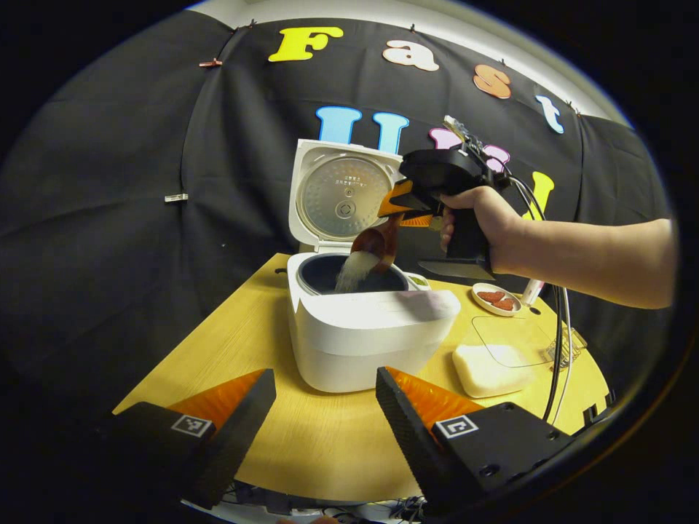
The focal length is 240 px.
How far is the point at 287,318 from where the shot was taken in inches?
19.49

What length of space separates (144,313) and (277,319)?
1.905 ft

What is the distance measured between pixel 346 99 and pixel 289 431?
1.016 m

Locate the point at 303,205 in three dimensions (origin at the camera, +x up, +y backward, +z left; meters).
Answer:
(0.126, -0.437, 0.088)

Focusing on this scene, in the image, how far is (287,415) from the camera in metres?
0.259

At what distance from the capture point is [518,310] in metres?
0.618

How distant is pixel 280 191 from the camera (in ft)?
2.483

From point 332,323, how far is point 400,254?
2.244 feet

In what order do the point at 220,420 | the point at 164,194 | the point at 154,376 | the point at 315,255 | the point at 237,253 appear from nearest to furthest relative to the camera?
1. the point at 220,420
2. the point at 154,376
3. the point at 315,255
4. the point at 164,194
5. the point at 237,253

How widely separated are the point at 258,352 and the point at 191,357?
5.12 inches

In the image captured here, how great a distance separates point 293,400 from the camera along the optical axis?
0.952ft

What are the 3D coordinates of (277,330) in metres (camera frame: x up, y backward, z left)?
(-0.162, -0.450, 0.147)

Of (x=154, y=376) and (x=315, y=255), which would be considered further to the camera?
(x=315, y=255)

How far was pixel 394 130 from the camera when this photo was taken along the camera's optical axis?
2.257ft

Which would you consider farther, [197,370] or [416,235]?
[416,235]

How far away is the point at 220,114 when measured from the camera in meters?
0.602

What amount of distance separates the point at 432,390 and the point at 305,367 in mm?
224

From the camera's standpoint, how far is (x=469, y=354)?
1.292ft

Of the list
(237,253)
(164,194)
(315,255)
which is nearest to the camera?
(315,255)

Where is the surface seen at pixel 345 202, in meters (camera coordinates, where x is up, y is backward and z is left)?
(0.137, -0.461, 0.006)

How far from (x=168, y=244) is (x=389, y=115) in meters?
0.958

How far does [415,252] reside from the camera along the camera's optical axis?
86.9 centimetres
